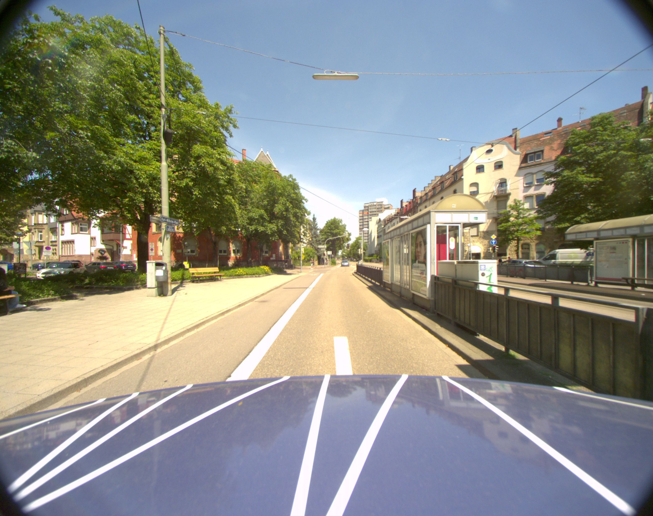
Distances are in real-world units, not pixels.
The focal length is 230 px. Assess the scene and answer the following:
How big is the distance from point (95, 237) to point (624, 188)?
70.7m

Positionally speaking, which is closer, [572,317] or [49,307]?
[572,317]

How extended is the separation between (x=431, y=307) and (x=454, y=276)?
47.6 inches

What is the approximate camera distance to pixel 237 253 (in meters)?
36.6

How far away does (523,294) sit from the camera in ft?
32.8

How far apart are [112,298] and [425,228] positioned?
1129 cm

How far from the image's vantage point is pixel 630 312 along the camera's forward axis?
6731 mm

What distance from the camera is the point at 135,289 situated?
10.2 meters

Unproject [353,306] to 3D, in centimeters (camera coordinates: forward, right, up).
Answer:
(795, 89, -158)

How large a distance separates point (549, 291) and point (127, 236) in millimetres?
56169

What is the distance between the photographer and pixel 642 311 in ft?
22.7

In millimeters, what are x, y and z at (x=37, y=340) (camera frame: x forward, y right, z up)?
(4376, -5538, -1522)

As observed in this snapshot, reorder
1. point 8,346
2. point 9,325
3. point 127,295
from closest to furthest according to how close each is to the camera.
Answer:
point 8,346, point 9,325, point 127,295

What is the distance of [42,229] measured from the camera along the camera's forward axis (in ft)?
148

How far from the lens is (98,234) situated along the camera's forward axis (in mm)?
41282

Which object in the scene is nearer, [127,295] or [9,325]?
[9,325]

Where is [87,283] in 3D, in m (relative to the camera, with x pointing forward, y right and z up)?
(11.53, -12.11, -1.17)

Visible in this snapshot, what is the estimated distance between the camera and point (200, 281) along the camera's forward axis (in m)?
13.7

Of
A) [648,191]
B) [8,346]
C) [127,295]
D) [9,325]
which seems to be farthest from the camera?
[648,191]

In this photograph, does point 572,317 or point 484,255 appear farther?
point 484,255

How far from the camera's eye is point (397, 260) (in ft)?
28.1

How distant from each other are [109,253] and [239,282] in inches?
1717

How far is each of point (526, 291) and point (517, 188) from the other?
32.9 meters
